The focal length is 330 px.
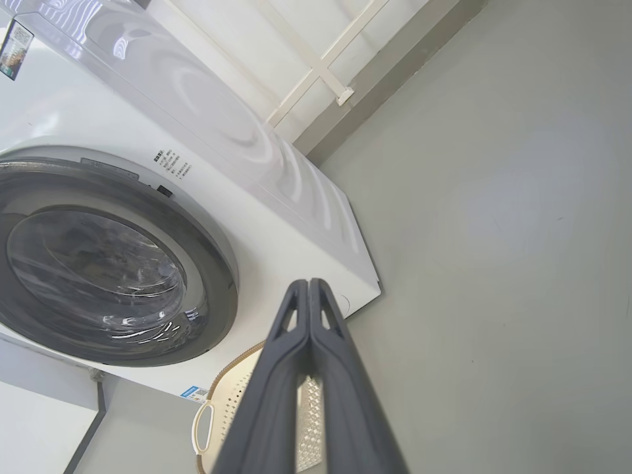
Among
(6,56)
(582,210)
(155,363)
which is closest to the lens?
(6,56)

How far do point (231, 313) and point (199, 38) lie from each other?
908 millimetres

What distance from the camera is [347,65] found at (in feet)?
3.83

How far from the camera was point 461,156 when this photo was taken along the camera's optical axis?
71.1 cm

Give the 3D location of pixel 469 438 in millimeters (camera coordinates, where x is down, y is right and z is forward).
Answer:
(250, 191, 413)

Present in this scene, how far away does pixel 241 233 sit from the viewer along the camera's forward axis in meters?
0.50

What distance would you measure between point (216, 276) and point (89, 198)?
0.20 m

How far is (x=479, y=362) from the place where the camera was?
454 millimetres

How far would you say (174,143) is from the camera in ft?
1.33

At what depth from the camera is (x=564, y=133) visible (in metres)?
0.55

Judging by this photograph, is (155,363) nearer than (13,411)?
Yes

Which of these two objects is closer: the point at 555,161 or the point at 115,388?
the point at 555,161

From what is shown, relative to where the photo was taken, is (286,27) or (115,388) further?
(115,388)

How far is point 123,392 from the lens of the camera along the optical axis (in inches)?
60.72

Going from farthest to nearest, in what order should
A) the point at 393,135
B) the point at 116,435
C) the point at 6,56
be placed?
1. the point at 116,435
2. the point at 393,135
3. the point at 6,56

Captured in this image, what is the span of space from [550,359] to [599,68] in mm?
518

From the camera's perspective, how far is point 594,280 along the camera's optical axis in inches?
16.09

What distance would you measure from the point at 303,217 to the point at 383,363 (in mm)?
284

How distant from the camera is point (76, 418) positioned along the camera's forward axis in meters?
1.51

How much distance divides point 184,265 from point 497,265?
479 millimetres

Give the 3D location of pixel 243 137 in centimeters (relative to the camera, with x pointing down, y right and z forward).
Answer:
(-17.3, -12.5, 56.3)

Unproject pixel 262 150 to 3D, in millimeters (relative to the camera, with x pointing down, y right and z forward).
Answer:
(-159, -97, 591)

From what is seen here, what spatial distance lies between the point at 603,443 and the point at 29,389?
2007 mm
